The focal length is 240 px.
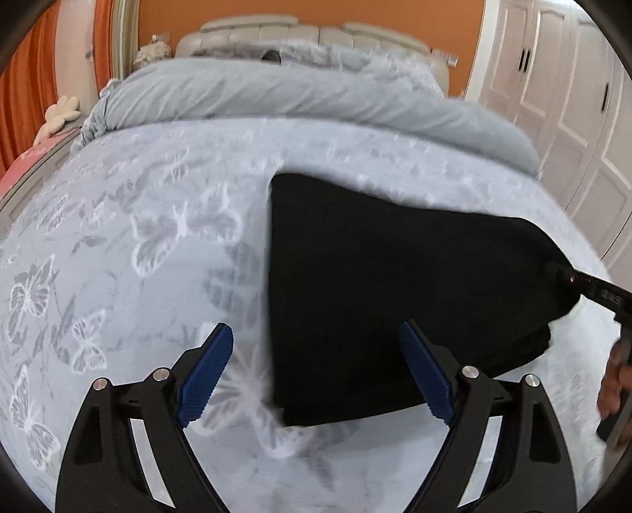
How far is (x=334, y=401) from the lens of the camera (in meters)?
0.126

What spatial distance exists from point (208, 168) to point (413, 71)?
1.198 metres

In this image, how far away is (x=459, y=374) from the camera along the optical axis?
68 mm

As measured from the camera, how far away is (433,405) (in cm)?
7.1

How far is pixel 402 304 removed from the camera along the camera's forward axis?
166 millimetres

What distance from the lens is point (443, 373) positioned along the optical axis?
73mm

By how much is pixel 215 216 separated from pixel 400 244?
21.6 centimetres

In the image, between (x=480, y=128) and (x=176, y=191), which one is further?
(x=480, y=128)

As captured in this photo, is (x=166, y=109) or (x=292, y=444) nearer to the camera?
(x=292, y=444)

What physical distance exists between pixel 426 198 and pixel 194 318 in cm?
36.9

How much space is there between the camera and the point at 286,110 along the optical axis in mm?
594

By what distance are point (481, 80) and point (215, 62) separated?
7.215ft

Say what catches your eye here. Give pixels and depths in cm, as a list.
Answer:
- rolled grey duvet (316,95): 57.6 cm
- bed (158,245): 24.1 cm
- pants (395,284): 17.6 cm

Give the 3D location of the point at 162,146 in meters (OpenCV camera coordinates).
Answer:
(-0.347, -0.253, 0.438)

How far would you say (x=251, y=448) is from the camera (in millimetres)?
125

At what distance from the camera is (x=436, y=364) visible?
0.261 feet

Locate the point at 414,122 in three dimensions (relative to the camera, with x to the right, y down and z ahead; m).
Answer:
(0.297, -0.395, 0.597)

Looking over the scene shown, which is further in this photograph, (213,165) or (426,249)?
(213,165)
